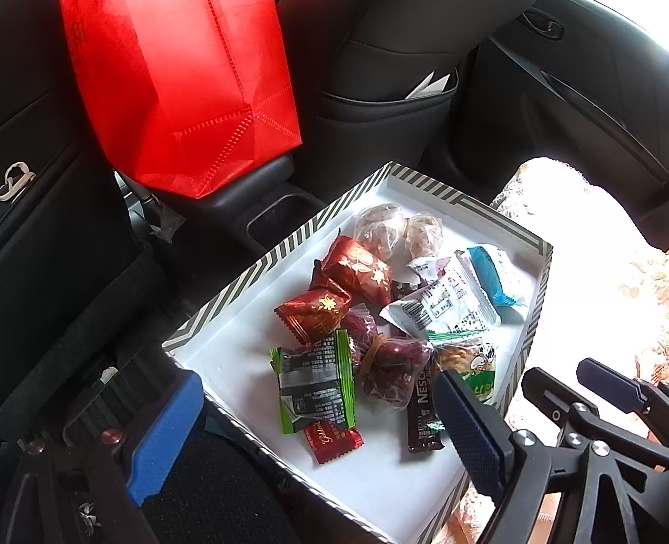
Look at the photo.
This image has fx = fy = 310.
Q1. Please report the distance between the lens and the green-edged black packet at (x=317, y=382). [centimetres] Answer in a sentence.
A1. Seen from the camera, the green-edged black packet at (x=317, y=382) lies at a depth of 17.2 cm.

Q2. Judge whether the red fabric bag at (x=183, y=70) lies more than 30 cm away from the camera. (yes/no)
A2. no

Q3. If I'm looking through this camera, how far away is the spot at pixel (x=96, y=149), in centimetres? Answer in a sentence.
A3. From the lens, the spot at pixel (x=96, y=149) is about 25.8 cm away.

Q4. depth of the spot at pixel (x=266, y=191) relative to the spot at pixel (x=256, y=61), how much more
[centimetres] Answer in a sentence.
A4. Compared with the spot at pixel (x=256, y=61), the spot at pixel (x=266, y=191) is farther from the lens by 11.5 cm.

